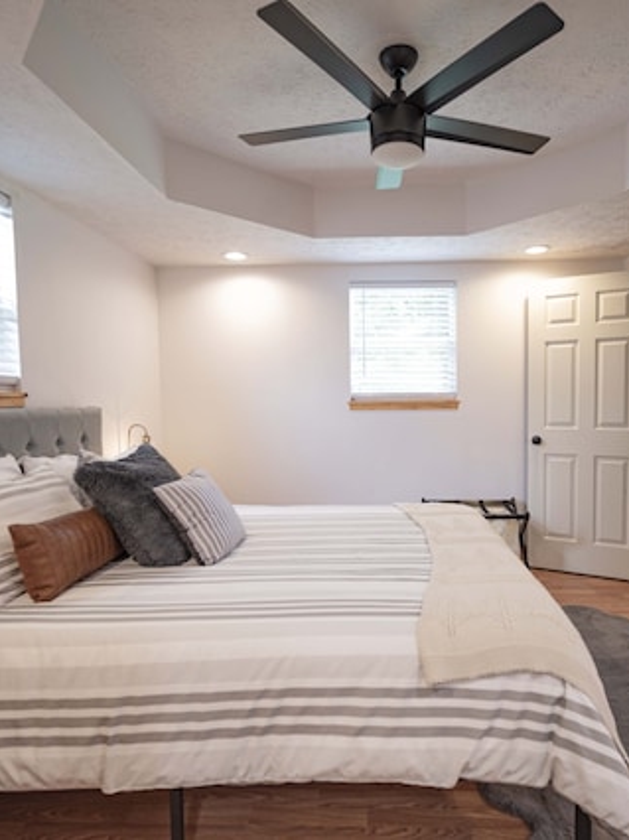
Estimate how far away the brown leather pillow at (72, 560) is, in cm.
148.6
